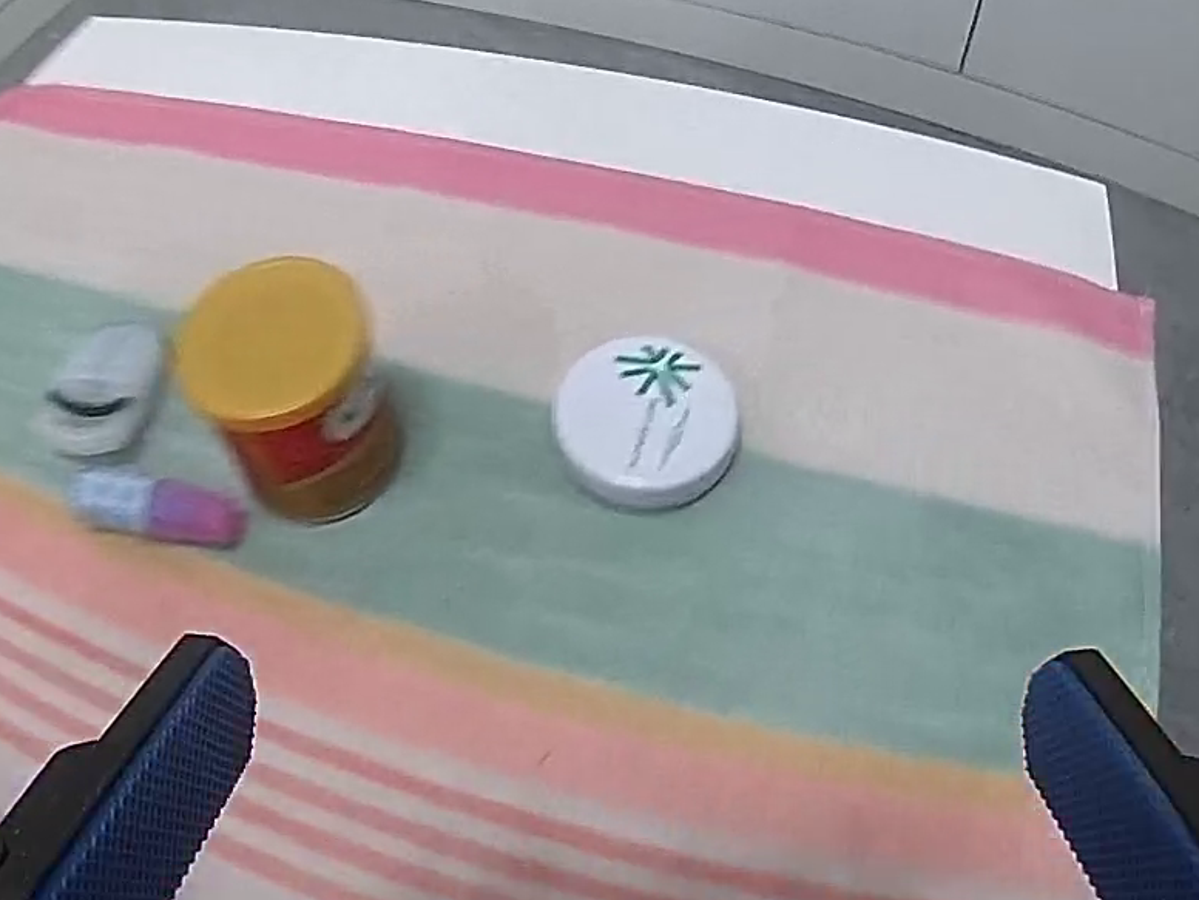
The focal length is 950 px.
the small grey case range from camera: 290 millimeters
the yellow lid-the flat white round tin closer to camera: the yellow lid
the flat white round tin width (real): 57 millimeters
d(the striped tablecloth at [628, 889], the flat white round tin at [644, 420]): 137 millimeters
